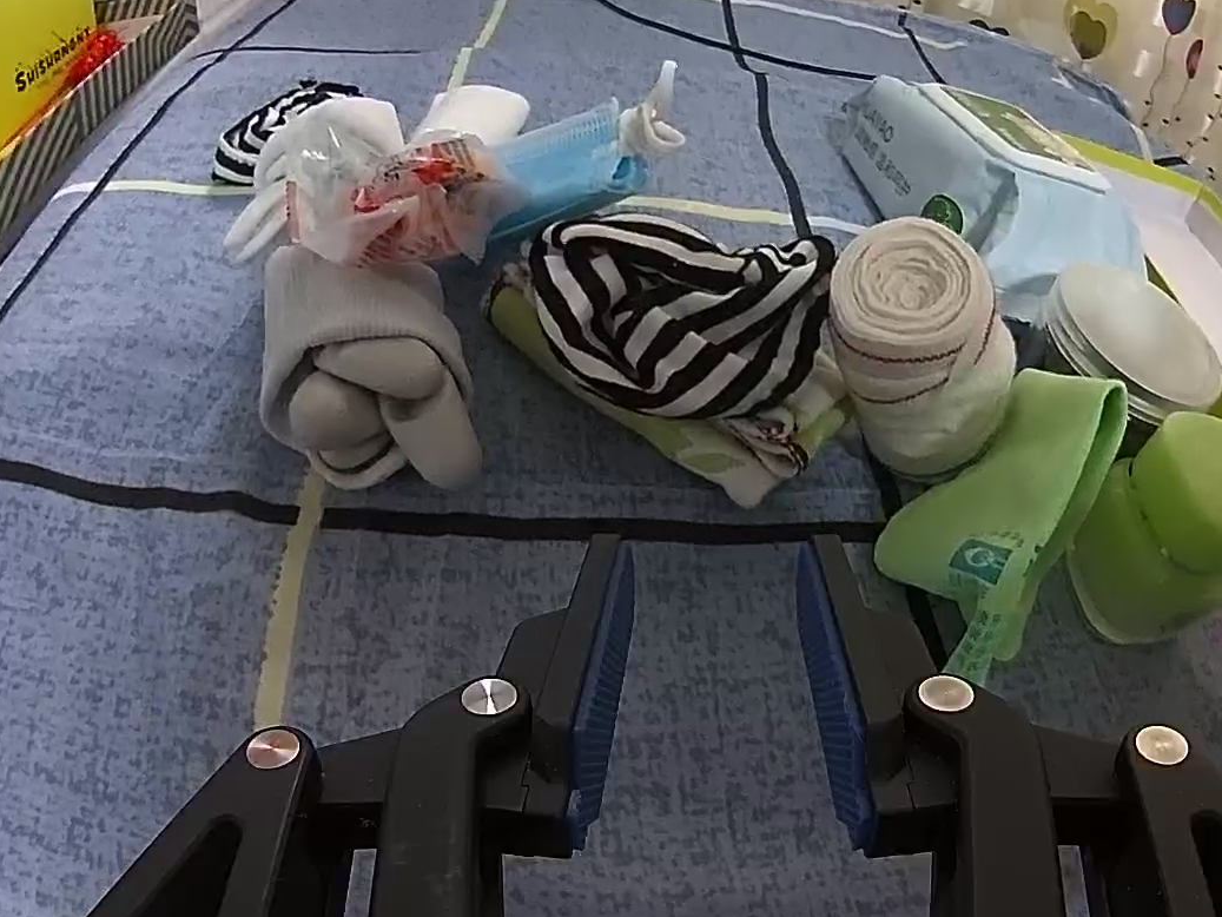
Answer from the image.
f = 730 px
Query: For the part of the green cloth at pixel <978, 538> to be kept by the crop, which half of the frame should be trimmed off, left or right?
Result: Left.
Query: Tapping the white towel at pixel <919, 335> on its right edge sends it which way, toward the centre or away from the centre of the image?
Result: Toward the centre.
